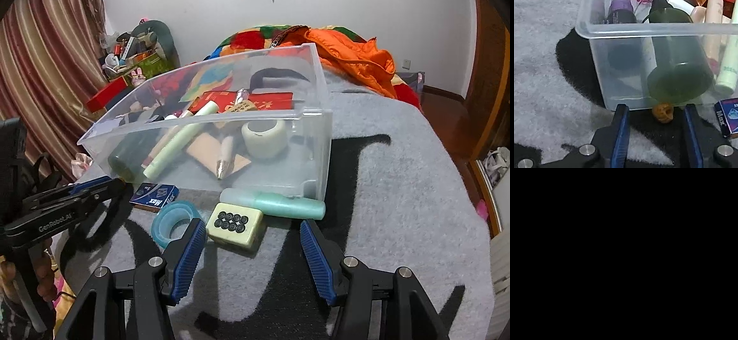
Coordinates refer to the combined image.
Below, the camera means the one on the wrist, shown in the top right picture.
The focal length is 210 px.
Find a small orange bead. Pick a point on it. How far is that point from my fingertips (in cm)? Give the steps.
Where the fingertips would meet: at (657, 112), depth ≈ 13.1 cm
Small orange bead: at (662, 111), depth ≈ 12.4 cm
Forward = object depth - fingertip depth = 12.4 - 13.1 = -0.7 cm
Right of the fingertips ≈ 0.3 cm
Down from the fingertips ≈ -0.2 cm
Total distance = sqrt(forward^2 + right^2 + down^2) = sqrt((-0.7)^2 + 0.3^2 + (-0.2)^2) = 0.8 cm
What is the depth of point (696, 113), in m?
0.10
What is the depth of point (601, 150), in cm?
7.9
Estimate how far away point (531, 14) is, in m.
0.18
